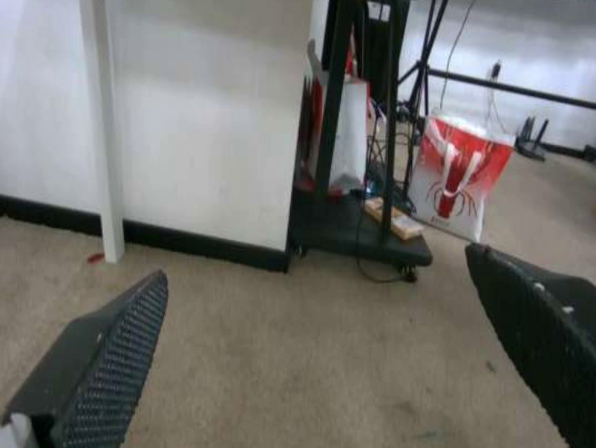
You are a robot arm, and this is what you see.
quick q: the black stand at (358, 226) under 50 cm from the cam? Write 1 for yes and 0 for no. 0
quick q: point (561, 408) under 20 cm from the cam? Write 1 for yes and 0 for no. 1
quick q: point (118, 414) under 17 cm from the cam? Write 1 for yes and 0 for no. 1
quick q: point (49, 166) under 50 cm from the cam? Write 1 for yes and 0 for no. 0
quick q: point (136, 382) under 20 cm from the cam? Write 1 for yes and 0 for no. 1
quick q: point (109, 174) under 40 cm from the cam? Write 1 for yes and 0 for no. 0
